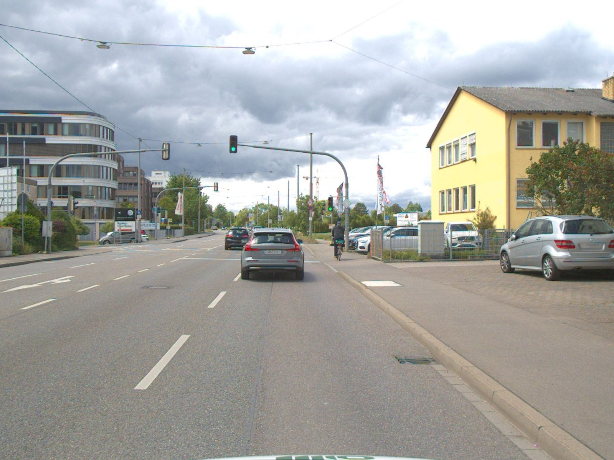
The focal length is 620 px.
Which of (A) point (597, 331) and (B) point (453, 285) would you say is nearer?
(A) point (597, 331)

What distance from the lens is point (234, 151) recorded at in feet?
118

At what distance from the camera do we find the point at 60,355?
761 centimetres

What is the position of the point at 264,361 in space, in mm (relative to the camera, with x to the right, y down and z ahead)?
(-503, 1489, 7342)

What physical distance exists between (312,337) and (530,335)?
2986mm

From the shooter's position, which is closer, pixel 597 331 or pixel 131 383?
pixel 131 383

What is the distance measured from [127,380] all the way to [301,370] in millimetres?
1858

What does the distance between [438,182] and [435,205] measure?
1.92 meters

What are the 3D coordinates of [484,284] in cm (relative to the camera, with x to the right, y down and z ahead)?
(447, 131, 1576)

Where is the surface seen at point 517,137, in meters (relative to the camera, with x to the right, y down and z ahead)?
(12.07, -5.07, 35.78)

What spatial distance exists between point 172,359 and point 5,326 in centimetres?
374

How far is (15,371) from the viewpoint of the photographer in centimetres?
668

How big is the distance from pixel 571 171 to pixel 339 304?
10503 millimetres

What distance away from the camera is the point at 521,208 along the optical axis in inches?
1442

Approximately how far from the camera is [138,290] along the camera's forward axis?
602 inches

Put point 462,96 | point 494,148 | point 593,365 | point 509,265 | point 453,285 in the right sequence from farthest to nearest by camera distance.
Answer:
point 462,96 > point 494,148 > point 509,265 > point 453,285 > point 593,365

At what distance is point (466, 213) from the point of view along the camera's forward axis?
42981 millimetres

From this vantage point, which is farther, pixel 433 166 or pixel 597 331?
pixel 433 166

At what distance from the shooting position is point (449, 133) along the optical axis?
4649cm

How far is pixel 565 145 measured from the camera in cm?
2035

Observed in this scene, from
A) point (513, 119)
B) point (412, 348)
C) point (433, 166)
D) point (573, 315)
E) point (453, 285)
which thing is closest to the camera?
point (412, 348)

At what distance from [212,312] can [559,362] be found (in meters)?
6.57

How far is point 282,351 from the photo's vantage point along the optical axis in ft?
25.9
